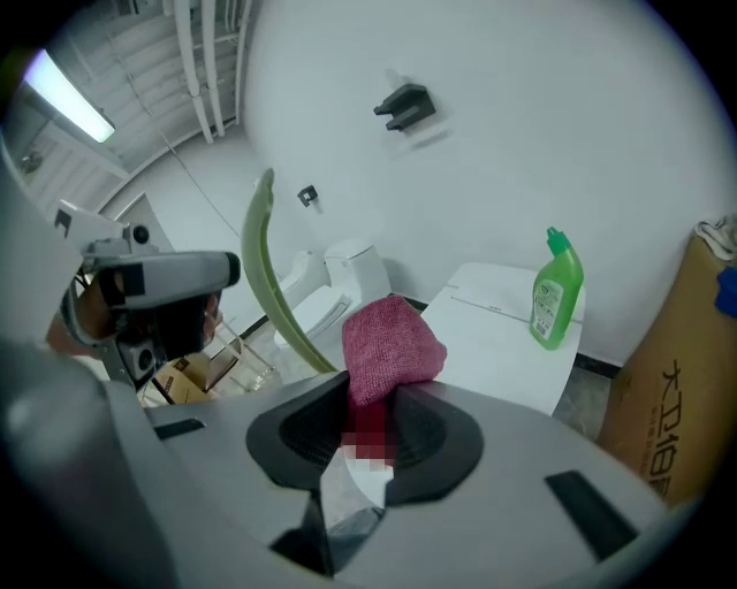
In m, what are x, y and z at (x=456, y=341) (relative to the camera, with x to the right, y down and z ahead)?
(0.209, 0.121, 0.389)

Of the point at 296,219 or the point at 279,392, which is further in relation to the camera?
the point at 296,219

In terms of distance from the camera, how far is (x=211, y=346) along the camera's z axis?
175.9 centimetres

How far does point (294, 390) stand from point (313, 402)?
1.5 cm

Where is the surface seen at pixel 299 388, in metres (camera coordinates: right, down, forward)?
(-0.036, 0.049, 0.079)

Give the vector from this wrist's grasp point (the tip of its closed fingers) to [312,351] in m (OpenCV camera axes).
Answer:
(-0.040, -0.004, 0.027)

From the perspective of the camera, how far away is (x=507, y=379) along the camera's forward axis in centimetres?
26.8

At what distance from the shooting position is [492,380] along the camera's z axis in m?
0.28

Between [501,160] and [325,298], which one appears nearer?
[501,160]

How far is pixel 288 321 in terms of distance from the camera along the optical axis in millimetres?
120

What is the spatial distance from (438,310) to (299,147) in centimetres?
141.6

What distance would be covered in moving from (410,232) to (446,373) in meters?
0.68

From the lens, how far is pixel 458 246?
666mm

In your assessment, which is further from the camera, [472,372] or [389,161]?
[389,161]

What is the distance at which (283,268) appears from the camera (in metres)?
2.31

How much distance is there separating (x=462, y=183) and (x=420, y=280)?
23.17 inches

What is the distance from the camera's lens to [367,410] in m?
0.09

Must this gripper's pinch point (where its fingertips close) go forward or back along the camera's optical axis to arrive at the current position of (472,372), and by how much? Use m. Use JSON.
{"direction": "forward", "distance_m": 0.210}

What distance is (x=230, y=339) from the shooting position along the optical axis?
2.04m

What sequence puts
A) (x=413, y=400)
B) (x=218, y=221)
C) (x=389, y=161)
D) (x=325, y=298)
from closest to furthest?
(x=413, y=400)
(x=389, y=161)
(x=325, y=298)
(x=218, y=221)

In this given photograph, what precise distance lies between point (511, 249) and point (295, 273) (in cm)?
185.4

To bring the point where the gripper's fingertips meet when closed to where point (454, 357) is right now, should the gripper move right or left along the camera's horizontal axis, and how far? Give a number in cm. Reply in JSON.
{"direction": "right", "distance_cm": 19.9}

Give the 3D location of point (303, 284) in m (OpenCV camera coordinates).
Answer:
(-0.679, -0.067, 1.704)

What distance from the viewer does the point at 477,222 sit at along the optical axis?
54.1 cm

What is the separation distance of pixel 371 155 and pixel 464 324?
79.3cm

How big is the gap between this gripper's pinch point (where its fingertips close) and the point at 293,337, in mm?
58

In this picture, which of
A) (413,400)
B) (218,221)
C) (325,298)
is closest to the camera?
(413,400)
